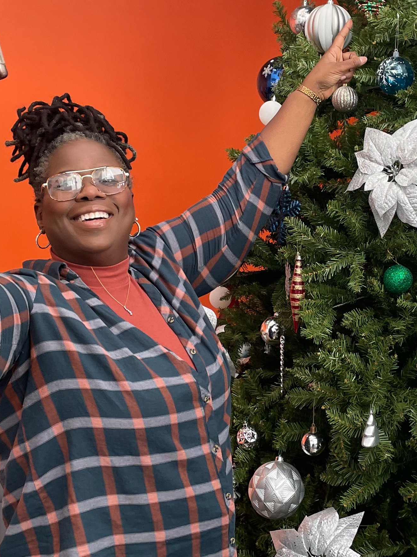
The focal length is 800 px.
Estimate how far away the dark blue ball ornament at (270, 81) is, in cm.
173.7
